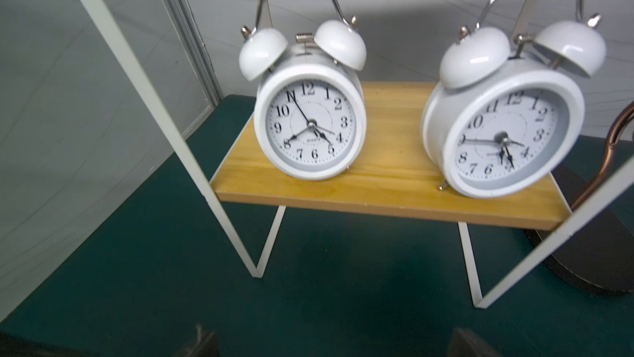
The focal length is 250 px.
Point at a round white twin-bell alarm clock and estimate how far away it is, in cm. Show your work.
Location: (308, 109)
Edges: (258, 86), (361, 86)
Apparent size = 361 - 258 = 103 px
Actual size ~ 6.9 cm
Depth = focal length * actual size / apparent size = 250 * 6.9 / 103 = 16.7 cm
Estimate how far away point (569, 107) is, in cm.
14.3
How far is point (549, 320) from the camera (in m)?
0.29
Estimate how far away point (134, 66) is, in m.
0.14
